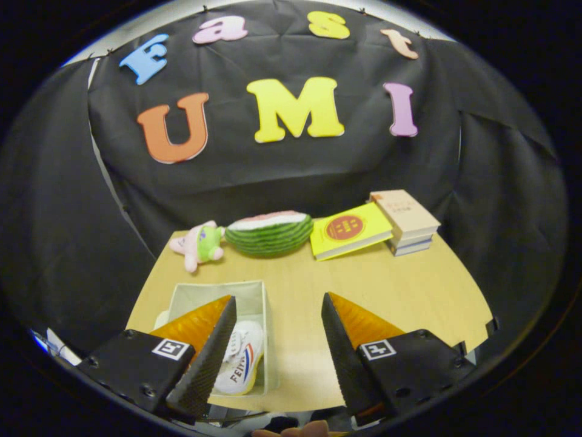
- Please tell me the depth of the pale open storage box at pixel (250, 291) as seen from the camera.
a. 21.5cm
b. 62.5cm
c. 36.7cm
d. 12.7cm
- c
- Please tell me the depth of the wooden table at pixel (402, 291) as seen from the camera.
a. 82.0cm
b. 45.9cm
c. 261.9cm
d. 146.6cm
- b
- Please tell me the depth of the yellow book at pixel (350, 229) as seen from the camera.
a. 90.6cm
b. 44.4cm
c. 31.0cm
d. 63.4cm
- d
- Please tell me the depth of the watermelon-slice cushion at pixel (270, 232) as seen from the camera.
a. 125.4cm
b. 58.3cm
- b
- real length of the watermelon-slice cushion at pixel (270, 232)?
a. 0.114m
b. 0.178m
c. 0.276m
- c
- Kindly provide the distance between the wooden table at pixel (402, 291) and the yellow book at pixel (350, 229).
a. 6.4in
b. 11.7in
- b
